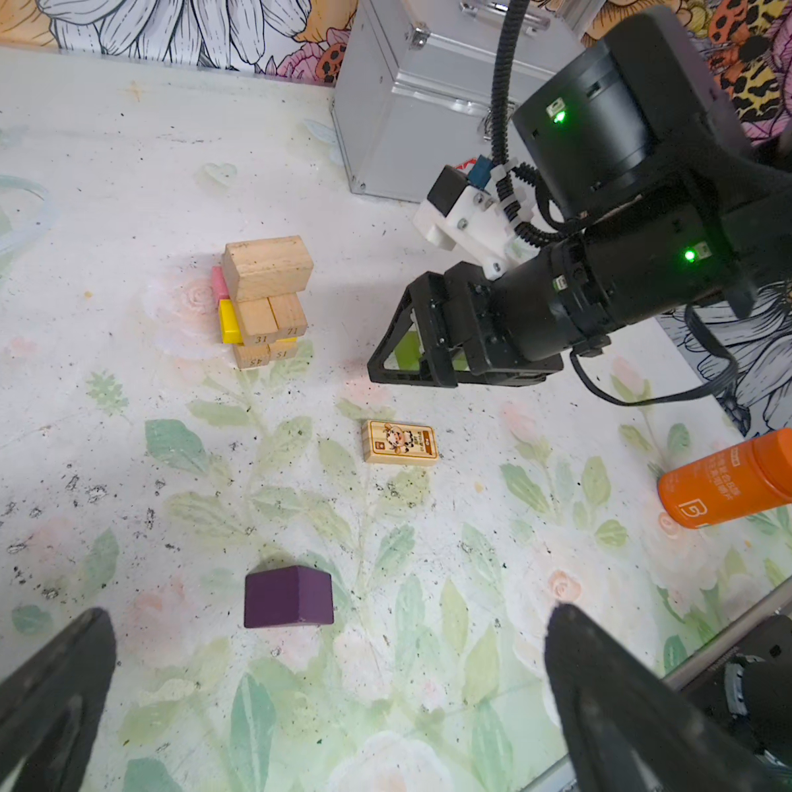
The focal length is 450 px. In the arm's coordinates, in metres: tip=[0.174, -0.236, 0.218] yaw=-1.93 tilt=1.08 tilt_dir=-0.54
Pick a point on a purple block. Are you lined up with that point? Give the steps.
Purple block: pixel (288, 594)
Going straight down, the gripper lands at: (219, 677)
Offset right in the image ≈ 0.033 m
Offset up in the image ≈ 0.038 m
Image right, in the arm's axes = (cos(yaw), sin(yaw)) = (cos(-1.93), sin(-1.93)) = (-0.352, -0.936)
Image up, in the arm's axes = (-sin(yaw), cos(yaw)) = (0.936, -0.352)
Move = offset right · image right + offset up · image up = 0.033 · (-0.352, -0.936) + 0.038 · (0.936, -0.352) = (0.024, -0.044) m
New position = tip + move = (0.174, -0.236) + (0.024, -0.044) = (0.198, -0.280) m
Distance to move = √(0.024² + (-0.044)²) = 0.050 m
Lined up (within 0.02 m)? 0.050 ≥ 0.02, so no
